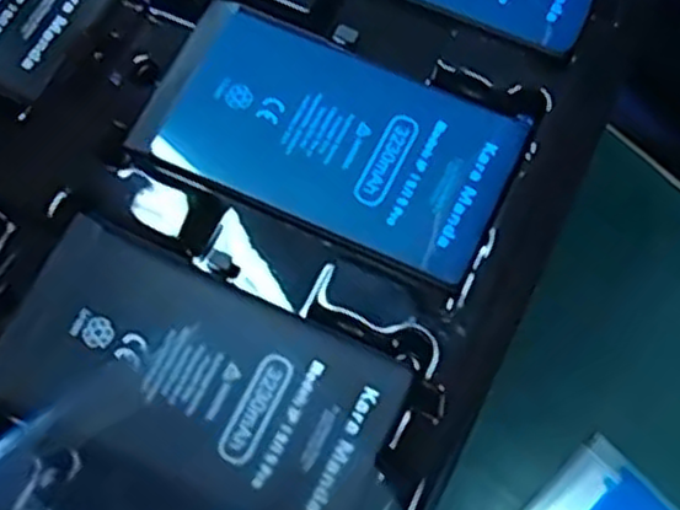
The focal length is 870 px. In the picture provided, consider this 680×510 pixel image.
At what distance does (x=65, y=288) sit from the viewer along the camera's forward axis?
199 mm

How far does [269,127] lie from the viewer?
0.21 metres

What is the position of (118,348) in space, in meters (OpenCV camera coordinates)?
(-0.047, 0.020, 0.194)

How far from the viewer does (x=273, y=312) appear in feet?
0.64

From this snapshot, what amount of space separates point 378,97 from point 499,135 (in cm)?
3.0

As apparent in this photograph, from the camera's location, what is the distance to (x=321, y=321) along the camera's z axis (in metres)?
0.20

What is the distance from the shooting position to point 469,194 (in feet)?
0.64

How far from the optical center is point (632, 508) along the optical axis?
0.912 ft

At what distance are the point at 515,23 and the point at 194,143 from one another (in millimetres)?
82

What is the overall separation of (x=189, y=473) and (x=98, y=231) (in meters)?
0.06

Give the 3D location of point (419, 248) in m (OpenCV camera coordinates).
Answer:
(0.018, -0.001, 0.193)

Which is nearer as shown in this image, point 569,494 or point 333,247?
point 333,247

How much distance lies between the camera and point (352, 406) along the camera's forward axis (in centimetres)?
18.4

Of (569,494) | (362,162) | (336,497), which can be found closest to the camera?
(336,497)

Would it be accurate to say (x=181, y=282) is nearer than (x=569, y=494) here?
Yes

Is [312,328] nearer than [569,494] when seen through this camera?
Yes

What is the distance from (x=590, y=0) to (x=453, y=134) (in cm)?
5.0

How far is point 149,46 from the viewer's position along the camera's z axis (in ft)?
0.72

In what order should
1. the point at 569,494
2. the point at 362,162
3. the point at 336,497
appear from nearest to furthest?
the point at 336,497, the point at 362,162, the point at 569,494

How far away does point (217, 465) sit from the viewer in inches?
7.25

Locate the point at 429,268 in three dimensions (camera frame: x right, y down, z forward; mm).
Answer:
(20, 3, 192)

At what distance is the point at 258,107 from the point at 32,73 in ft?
0.18
